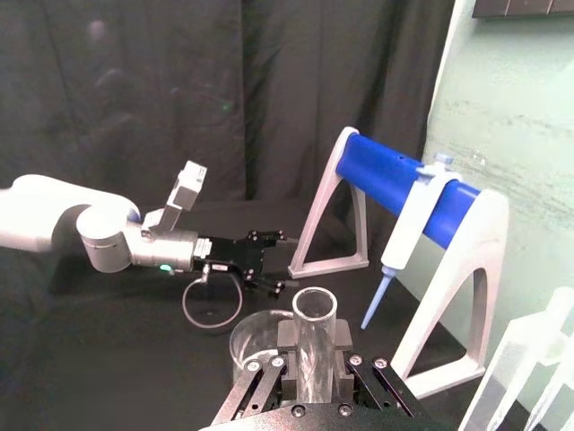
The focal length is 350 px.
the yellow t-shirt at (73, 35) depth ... Not in frame
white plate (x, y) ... Not in view
camera-to-spot at pixel (123, 241) distance ... 46.7 centimeters
direct distance the spot at pixel (171, 291)–the spot at pixel (19, 243) ... 22.7 centimeters
dark curtain (x, y) ... (180, 90)
